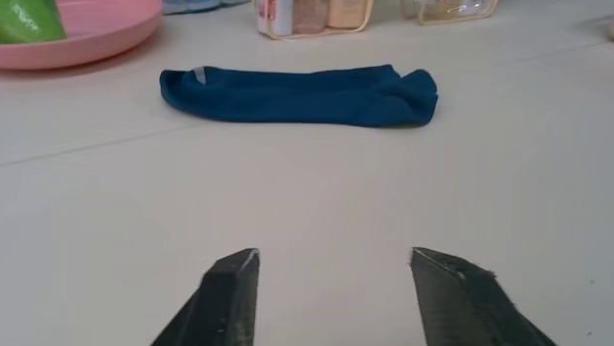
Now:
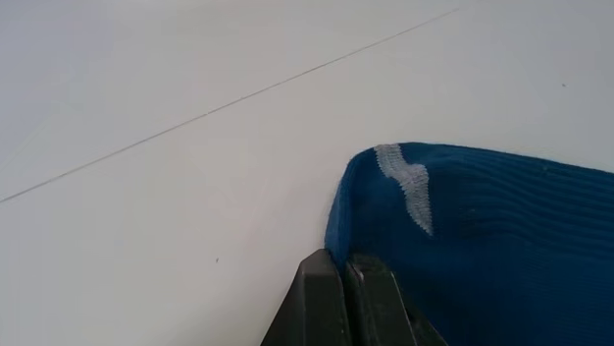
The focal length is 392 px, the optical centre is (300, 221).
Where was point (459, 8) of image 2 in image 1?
[472, 68]
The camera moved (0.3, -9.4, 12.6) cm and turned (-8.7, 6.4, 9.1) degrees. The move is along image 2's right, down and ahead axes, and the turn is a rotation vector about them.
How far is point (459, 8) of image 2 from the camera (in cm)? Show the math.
Match in image 1: (472, 68)
Lens distortion: small
Corrected for the turn = (472, 68) rotated by (8.7, -6.4, -9.1) degrees = (402, -21)
Disparity in x = 402 - 459 = -57 px
Pixels from centre = 402 - 300 = 102 px
Depth = (focal length · move right - pixels from centre · move ahead) / disparity = (392 · 0.3 - 102 · 12.6) / (-57) = (117.6 - 1285.2) / (-57) = -1167.6 / (-57) = 20.5 cm
